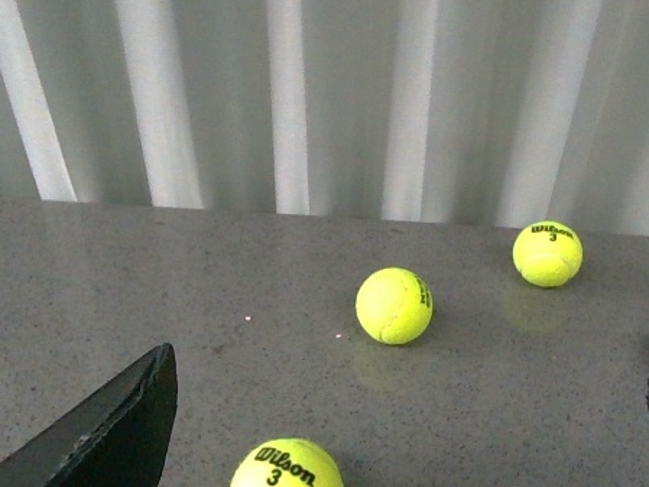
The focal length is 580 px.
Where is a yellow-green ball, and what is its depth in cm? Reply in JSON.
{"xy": [547, 247], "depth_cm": 57.4}
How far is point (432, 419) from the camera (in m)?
0.439
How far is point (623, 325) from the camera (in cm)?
55.9
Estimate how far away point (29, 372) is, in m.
0.458
